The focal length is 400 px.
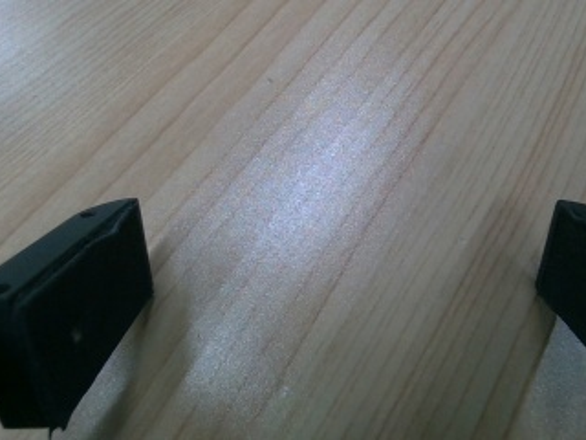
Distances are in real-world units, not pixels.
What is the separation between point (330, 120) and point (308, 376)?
0.070m

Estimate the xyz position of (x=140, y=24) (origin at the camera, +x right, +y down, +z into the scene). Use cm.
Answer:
(-5.0, -6.4, 13.3)

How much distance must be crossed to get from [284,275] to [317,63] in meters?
0.068

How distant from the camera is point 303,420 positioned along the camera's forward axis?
0.086m

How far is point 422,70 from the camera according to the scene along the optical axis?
0.121 m

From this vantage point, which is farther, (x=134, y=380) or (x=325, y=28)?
(x=325, y=28)

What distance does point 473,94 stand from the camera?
0.117 meters

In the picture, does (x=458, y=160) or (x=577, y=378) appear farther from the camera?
(x=458, y=160)

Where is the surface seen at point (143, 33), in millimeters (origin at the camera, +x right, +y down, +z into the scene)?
(-48, -60, 131)

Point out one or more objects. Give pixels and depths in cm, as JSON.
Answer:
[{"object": "table", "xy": [341, 118], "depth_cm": 11.6}]

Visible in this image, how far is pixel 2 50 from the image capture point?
0.130 meters

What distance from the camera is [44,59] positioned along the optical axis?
12.8 cm

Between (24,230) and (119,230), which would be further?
(24,230)

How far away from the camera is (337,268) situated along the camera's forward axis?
0.099 m

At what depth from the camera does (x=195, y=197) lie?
0.108 m

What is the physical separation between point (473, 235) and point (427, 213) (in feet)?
0.042

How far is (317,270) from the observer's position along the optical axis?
0.324ft

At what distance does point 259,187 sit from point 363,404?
0.059 metres
